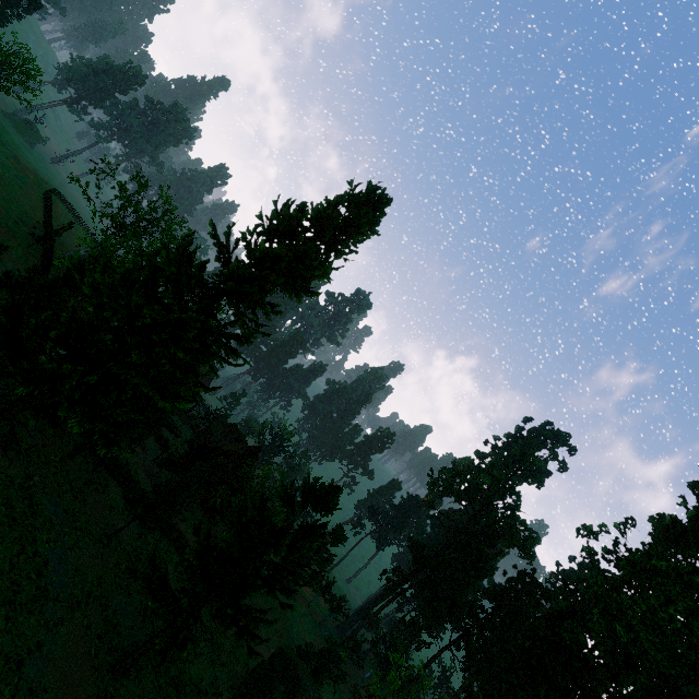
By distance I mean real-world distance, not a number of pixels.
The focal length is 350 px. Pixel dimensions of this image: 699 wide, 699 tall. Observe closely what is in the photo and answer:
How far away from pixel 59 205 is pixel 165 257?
227ft

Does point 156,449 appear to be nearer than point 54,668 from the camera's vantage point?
No

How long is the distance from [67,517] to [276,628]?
2842 centimetres

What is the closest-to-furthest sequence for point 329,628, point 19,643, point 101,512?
point 19,643
point 101,512
point 329,628

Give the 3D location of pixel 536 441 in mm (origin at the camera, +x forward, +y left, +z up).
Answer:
(67438, -36142, -17808)

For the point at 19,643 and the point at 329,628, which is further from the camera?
the point at 329,628

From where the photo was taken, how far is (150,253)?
15.8 meters

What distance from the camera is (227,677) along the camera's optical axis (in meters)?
25.4

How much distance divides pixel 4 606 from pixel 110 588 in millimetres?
5996

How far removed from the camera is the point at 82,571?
19.5m

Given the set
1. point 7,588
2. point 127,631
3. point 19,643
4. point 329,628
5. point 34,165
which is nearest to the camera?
point 19,643

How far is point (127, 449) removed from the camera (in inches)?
1278

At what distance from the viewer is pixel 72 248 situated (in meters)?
64.7

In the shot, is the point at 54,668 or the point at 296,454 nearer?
the point at 54,668

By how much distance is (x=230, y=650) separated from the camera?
2762 cm

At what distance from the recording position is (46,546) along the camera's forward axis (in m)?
18.4

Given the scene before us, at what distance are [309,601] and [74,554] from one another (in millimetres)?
47126

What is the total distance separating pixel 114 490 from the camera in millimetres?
26500

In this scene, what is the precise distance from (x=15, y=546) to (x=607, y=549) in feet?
141

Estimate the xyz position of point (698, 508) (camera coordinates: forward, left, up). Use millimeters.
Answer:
(33969, -33916, -15445)

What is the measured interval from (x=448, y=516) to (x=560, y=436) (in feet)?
86.5

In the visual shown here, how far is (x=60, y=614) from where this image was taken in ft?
56.1

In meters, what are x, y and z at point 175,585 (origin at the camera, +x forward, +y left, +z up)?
(26.78, 13.35, -18.12)
